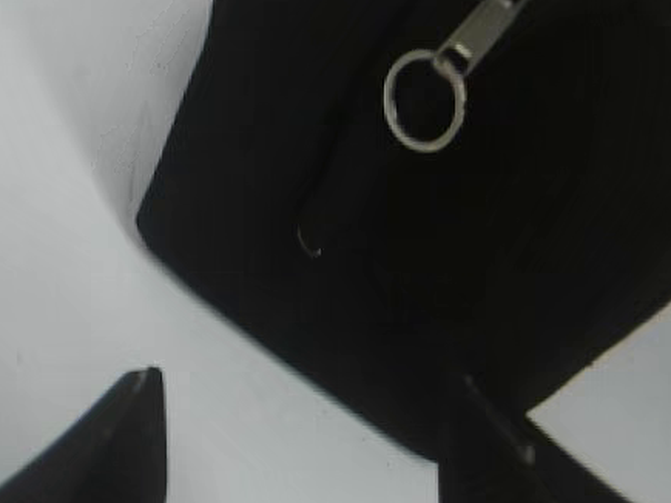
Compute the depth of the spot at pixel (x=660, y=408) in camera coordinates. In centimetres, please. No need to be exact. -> 27 cm
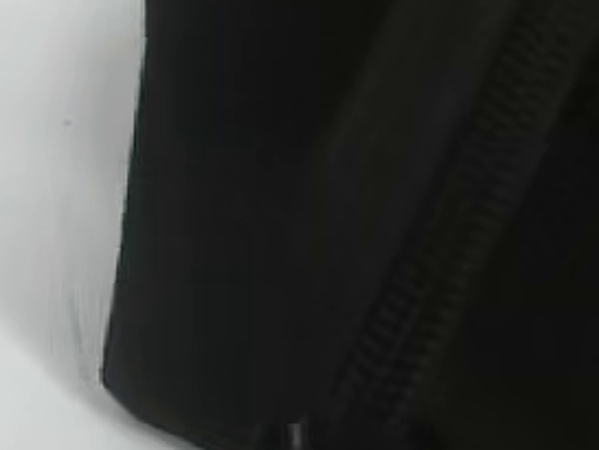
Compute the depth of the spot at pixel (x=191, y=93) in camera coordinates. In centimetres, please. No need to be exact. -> 17 cm
